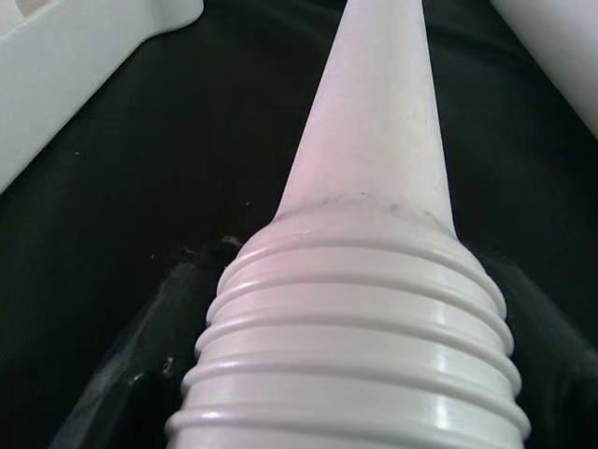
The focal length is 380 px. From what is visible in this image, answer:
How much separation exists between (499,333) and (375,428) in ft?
0.087

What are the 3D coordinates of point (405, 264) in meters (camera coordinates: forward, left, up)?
(0.053, -0.015, -0.007)

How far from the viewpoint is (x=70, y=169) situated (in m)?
0.136

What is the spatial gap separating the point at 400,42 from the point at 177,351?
96 mm

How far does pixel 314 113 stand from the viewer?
0.092m

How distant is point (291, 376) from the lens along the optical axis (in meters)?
0.048

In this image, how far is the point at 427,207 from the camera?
65mm

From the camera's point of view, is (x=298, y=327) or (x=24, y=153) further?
(x=24, y=153)

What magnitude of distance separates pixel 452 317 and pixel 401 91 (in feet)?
0.182

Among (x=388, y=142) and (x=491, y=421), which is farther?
(x=388, y=142)

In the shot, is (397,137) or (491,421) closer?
(491,421)

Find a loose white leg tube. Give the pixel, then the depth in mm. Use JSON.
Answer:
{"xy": [375, 168], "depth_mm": 67}

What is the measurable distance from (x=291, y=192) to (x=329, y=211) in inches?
0.61

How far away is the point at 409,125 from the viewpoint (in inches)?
3.08

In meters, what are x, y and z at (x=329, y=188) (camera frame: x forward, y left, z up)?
(0.066, -0.006, 0.005)

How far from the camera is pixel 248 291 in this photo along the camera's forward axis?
0.056m

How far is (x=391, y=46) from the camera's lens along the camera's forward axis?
103 millimetres

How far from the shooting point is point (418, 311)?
0.166 feet
